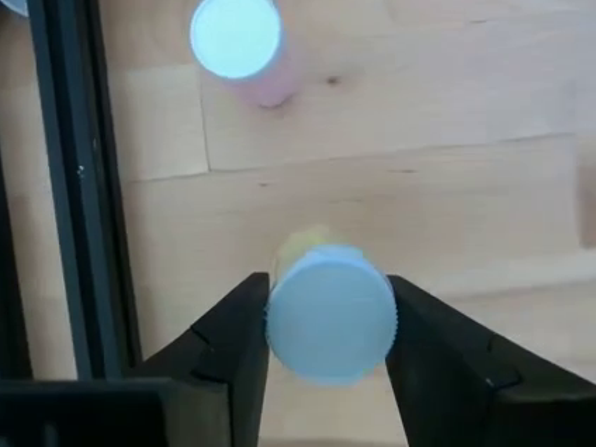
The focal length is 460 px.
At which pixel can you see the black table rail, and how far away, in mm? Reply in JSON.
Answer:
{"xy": [87, 175], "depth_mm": 176}

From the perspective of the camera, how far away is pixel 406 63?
179 millimetres

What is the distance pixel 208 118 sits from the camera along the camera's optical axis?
18.8cm

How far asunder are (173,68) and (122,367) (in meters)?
0.13

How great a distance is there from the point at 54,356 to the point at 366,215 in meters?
0.15

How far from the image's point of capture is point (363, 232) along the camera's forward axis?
0.612 ft

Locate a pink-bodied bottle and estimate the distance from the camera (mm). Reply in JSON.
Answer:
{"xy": [238, 37], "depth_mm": 122}

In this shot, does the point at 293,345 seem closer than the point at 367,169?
Yes

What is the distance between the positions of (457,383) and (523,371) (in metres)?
0.01

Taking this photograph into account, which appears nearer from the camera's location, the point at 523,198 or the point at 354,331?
the point at 354,331

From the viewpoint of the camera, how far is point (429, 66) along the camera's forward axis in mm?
179

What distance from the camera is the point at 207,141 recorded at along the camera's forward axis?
18.8 cm

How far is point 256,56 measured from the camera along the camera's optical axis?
4.81 inches

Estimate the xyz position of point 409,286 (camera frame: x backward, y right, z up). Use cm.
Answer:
(-9.7, 2.4, -1.3)

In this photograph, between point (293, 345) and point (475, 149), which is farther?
point (475, 149)

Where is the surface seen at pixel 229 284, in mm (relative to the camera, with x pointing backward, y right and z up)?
(-193, -29, -26)

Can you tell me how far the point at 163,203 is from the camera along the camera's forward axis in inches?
7.57

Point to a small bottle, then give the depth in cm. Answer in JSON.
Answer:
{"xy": [328, 312], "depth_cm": 9.0}

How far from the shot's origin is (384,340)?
9.0 centimetres

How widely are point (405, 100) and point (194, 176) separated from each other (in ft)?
0.30
